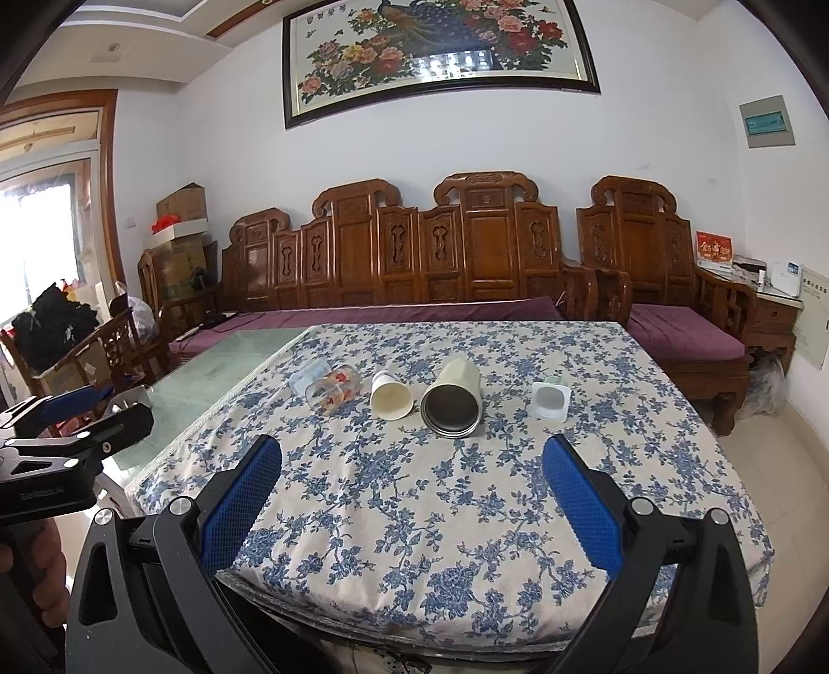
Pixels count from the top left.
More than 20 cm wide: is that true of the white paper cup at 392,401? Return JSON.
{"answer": false}
